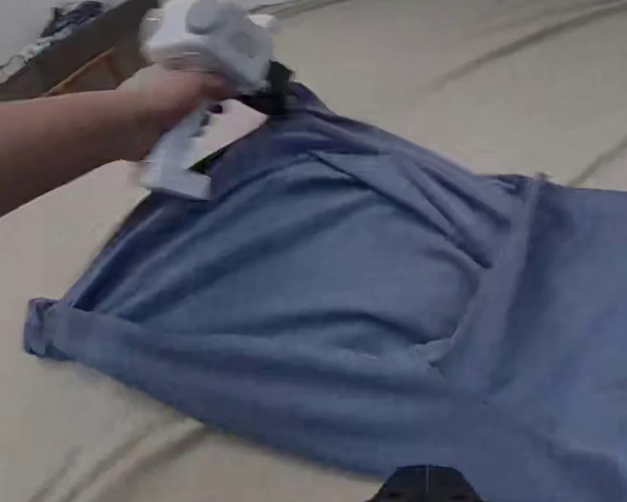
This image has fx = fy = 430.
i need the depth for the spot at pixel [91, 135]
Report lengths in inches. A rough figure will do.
13 in.

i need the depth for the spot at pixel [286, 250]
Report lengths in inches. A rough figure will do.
14 in.

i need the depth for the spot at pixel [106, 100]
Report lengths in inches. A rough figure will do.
14 in.

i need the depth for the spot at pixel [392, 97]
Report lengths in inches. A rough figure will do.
20 in.

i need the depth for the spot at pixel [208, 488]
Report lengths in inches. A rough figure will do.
9 in.

